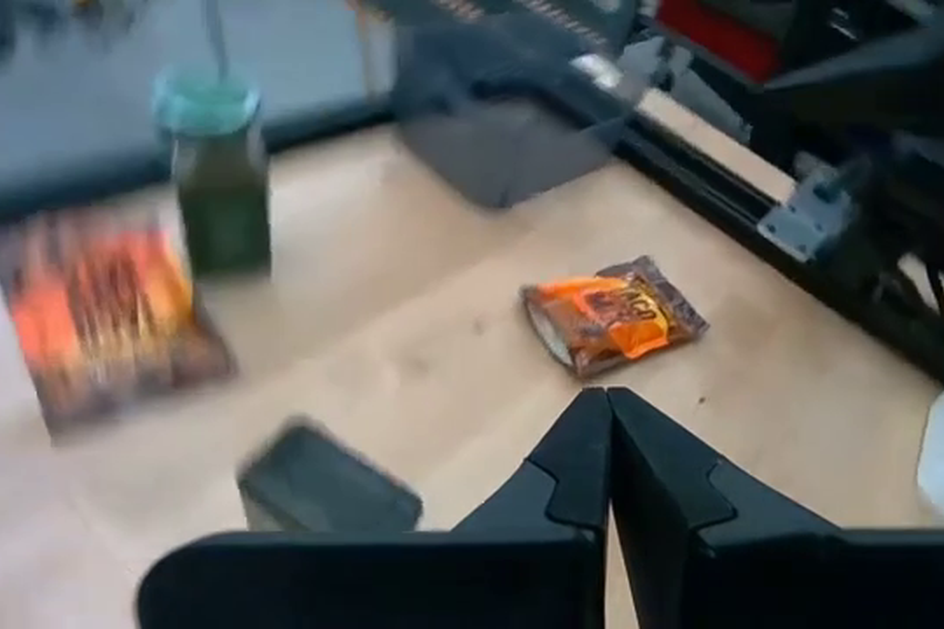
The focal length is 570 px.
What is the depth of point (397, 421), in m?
0.303
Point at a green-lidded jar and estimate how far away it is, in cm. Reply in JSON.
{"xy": [208, 105], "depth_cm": 26.0}
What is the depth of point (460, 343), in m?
0.350
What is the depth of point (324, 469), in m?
0.191
